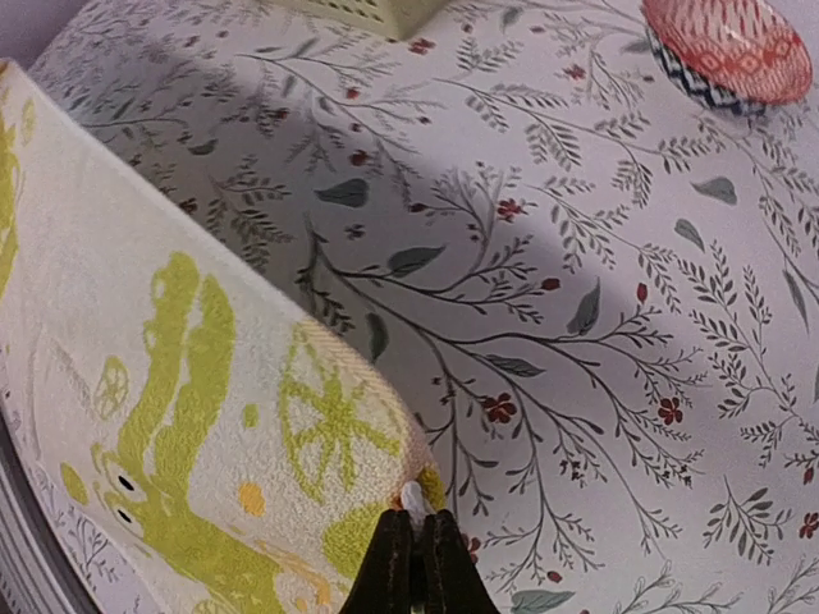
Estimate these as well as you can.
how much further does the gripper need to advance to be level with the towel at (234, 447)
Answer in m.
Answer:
About 0.041 m, forward only.
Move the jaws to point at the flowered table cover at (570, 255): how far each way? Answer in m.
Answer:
The move is 0.083 m right and 0.017 m up.
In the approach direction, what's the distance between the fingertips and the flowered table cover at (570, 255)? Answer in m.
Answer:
The flowered table cover at (570, 255) is 0.147 m ahead.
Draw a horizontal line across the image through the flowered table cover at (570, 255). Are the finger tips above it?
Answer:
No.
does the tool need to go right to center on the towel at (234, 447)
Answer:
no
